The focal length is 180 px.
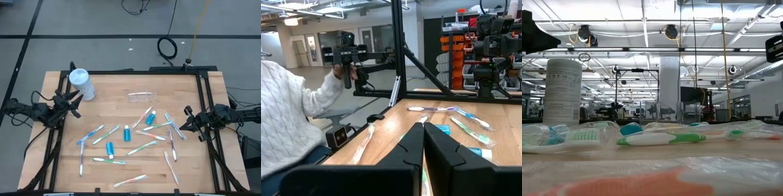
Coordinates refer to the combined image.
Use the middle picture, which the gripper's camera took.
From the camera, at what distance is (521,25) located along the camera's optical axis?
1.816 metres

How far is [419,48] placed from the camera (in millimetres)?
4981

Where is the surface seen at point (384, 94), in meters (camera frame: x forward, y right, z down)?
(0.844, -0.033, -0.017)

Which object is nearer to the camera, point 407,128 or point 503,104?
point 407,128

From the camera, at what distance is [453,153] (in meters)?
0.065

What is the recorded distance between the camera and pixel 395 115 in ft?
2.141

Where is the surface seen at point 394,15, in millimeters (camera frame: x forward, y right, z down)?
(736, 16, -345)

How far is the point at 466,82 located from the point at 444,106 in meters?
1.886

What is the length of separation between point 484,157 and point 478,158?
0.347 metres

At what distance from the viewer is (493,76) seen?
0.633 metres

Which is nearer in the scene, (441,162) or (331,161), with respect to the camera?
(441,162)

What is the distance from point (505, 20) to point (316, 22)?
215.32 inches

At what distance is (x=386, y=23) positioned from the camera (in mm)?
5063

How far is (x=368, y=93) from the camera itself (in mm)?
889

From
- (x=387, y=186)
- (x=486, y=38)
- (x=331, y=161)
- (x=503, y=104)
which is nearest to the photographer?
(x=387, y=186)

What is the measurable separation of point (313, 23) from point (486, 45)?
5.506 metres

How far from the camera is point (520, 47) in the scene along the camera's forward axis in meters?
0.463
